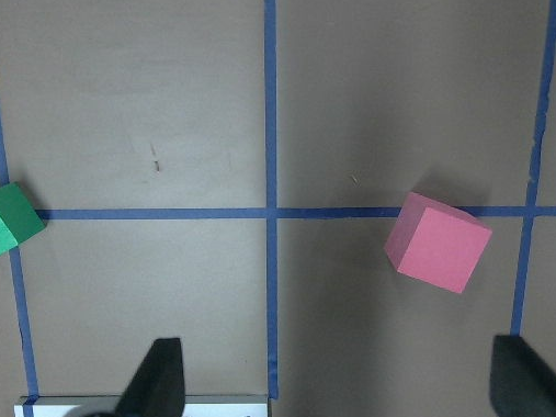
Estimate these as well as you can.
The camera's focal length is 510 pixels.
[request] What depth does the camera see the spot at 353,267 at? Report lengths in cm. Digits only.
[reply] 47.7
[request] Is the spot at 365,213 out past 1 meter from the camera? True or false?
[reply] False
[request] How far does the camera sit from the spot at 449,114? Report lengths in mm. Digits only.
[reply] 443
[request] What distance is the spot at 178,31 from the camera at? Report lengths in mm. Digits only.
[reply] 433
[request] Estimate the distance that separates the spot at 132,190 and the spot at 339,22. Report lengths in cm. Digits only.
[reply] 23.1
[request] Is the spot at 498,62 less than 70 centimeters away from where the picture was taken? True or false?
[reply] True
